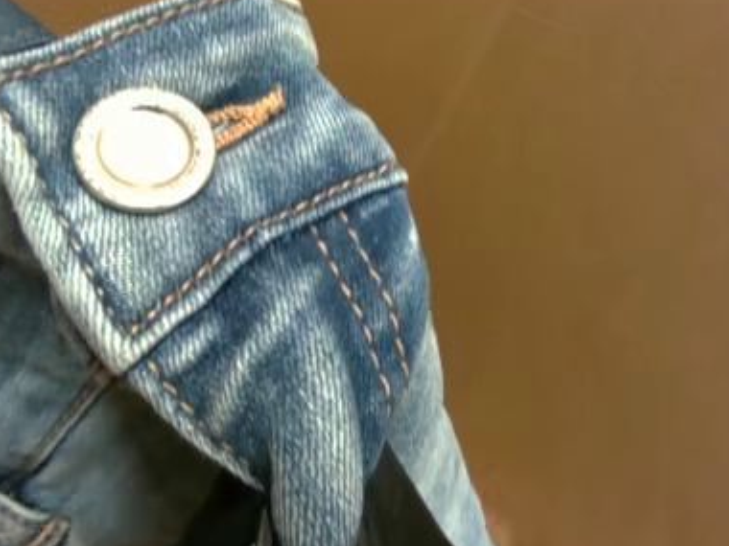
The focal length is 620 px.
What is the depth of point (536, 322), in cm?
41.0
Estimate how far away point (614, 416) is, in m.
0.398
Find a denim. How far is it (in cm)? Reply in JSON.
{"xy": [114, 351], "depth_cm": 7.4}
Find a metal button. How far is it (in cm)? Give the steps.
Position in the image: (144, 138)
Opposite edges: (73, 150), (213, 150)
Span in pixels = 213 − 73 = 140 px
Physical span ≈ 1.8 cm
Depth = focal length × physical span / span in pixels = 620 × 1.8 / 140 = 8.0 cm
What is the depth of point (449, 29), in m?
0.380
